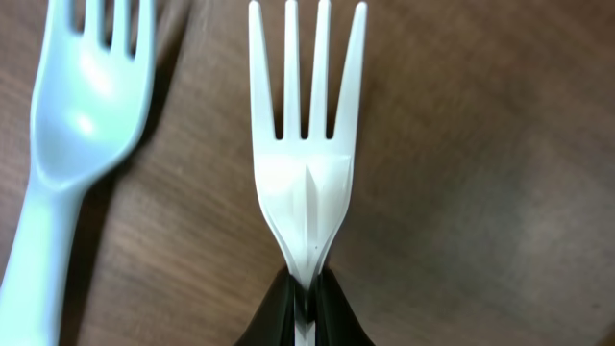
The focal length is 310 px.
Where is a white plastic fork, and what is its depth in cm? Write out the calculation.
Pixel: (302, 166)
Opposite edges: (253, 145), (355, 145)
Span in pixels = 355 − 253 = 102 px
Physical span ≈ 2.7 cm
Depth = focal length × physical span / span in pixels = 310 × 2.7 / 102 = 8.2 cm
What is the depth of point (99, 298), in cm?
9.7
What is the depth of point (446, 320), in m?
0.106
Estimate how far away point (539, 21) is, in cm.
7.9
